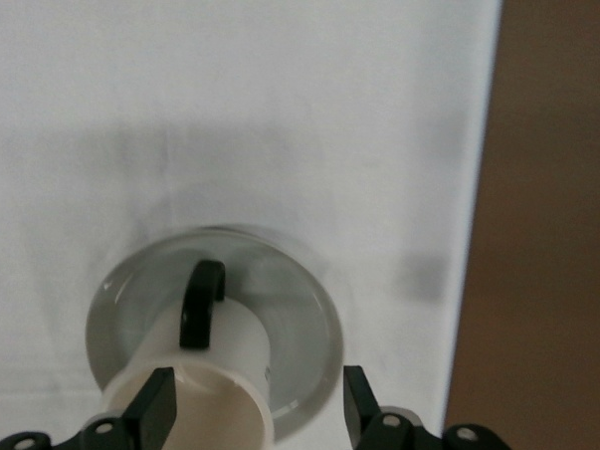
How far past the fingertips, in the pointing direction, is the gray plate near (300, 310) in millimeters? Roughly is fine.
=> 107mm
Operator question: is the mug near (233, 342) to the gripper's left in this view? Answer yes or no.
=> yes
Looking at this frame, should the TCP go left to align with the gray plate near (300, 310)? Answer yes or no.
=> no
